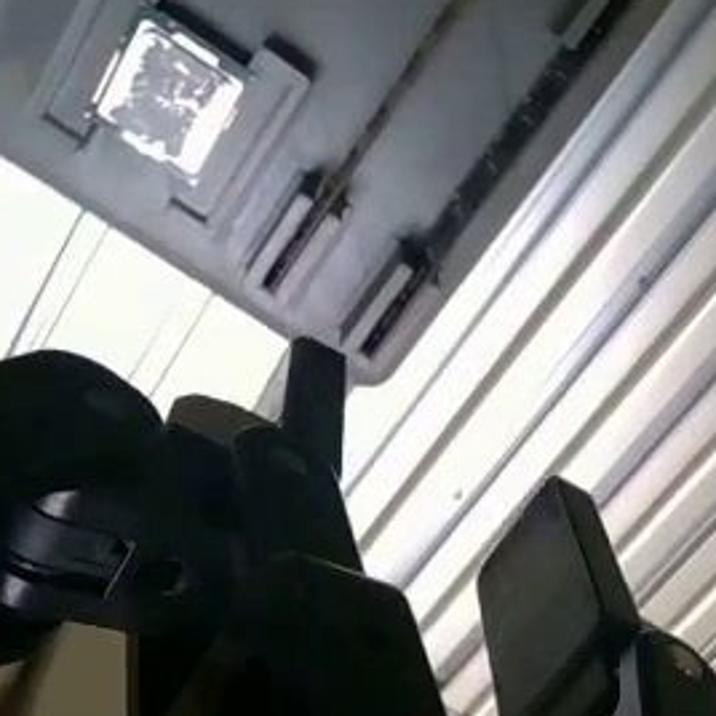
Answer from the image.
how wide would u say the square silver processor chip at (x=172, y=89) is
Answer in a sentence. Answer: The square silver processor chip at (x=172, y=89) measures 35 millimeters across.
Tell me the distance between the camera and the square silver processor chip at (x=172, y=89). Answer in a sentence. Answer: The range from the camera to the square silver processor chip at (x=172, y=89) is 300 millimeters.
